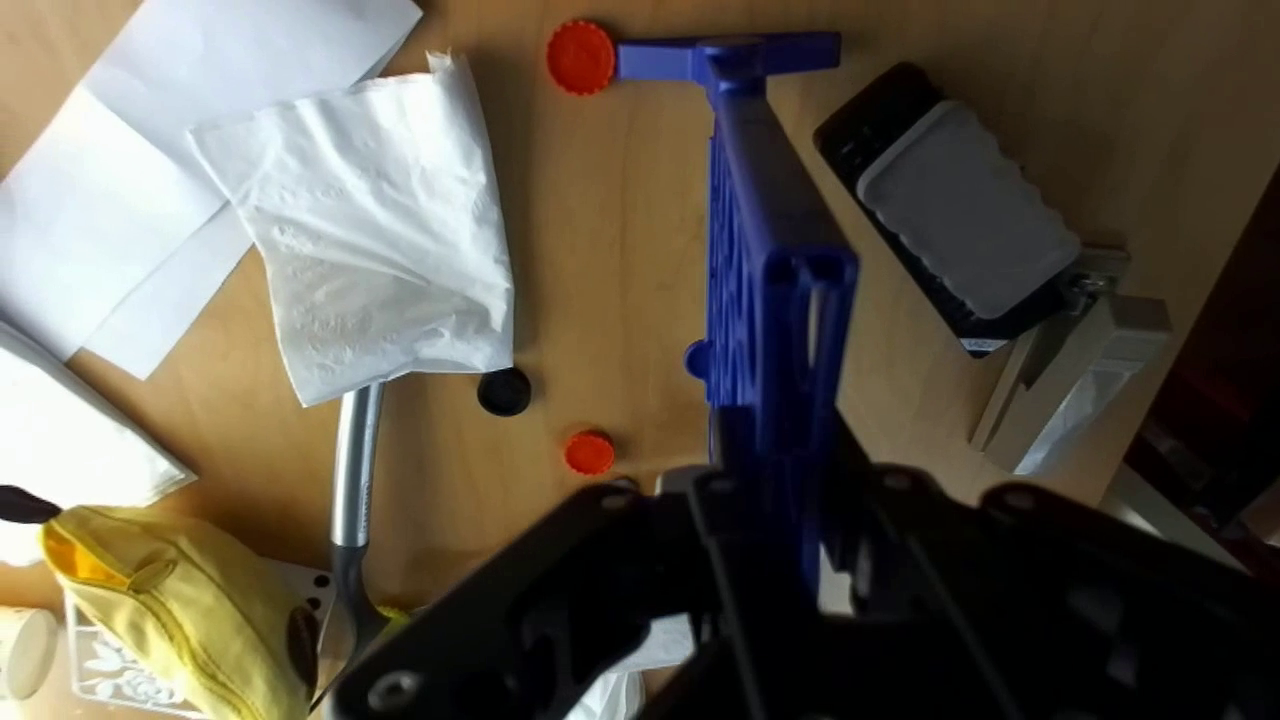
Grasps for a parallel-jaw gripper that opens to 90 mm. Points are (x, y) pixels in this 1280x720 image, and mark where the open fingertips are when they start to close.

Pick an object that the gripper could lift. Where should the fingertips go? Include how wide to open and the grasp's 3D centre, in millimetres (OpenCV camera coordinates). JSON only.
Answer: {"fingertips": [[935, 338], [1066, 207]], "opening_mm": 89, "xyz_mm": [182, -47, 380]}

